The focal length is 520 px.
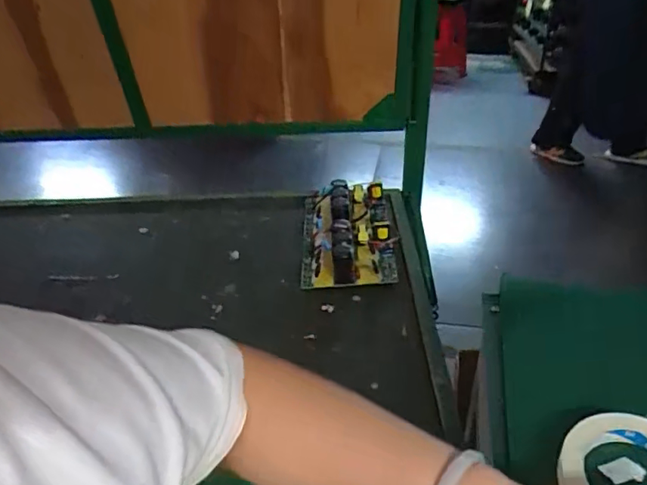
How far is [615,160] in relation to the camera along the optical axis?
7.294 ft

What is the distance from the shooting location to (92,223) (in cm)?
93.7

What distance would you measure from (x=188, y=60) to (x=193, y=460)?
0.722 m

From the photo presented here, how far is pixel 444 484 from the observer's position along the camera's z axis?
1.037ft

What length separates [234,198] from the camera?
3.090 ft

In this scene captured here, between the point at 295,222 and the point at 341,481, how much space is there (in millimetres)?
569

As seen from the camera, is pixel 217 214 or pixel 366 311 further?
pixel 217 214

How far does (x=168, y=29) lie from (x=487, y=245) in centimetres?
129.2

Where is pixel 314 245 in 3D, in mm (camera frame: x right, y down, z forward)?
(-13, 5, 798)

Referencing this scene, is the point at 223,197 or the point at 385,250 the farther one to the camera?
the point at 223,197

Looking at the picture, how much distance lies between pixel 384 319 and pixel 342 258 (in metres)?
0.102

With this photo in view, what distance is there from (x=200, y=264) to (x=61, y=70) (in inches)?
13.91

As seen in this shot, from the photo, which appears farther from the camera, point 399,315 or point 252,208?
point 252,208

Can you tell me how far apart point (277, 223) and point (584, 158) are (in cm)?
184.2

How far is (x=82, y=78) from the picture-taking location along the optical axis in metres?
0.804

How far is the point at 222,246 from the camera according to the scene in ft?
2.817

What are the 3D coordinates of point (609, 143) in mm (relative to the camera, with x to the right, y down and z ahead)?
(1180, -407, 2088)

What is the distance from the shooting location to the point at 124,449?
0.249m

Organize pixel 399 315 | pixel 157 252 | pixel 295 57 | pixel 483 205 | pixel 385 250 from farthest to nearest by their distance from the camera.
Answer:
pixel 483 205 → pixel 295 57 → pixel 157 252 → pixel 385 250 → pixel 399 315

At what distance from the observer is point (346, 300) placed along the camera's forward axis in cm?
72.4

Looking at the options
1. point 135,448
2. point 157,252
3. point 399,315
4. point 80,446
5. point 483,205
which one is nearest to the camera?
point 80,446

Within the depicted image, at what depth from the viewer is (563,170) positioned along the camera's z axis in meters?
2.377

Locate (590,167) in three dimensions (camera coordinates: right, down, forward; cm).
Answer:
(120.8, -34.0, 229.2)
